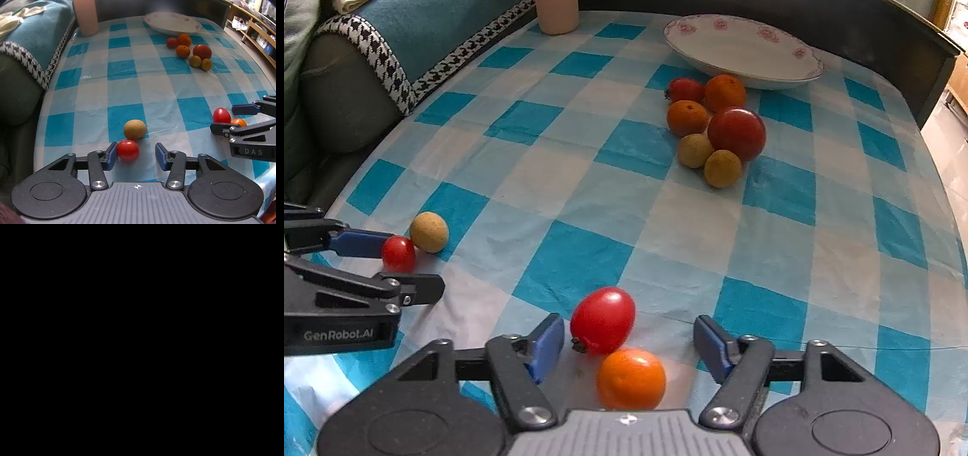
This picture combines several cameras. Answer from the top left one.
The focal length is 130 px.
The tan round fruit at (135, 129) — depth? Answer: 15.7 cm
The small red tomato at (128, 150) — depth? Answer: 13.6 cm
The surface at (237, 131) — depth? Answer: 11.1 cm
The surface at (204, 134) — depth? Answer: 17.2 cm
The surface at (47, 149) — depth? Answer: 16.3 cm
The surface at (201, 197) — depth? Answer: 4.7 cm
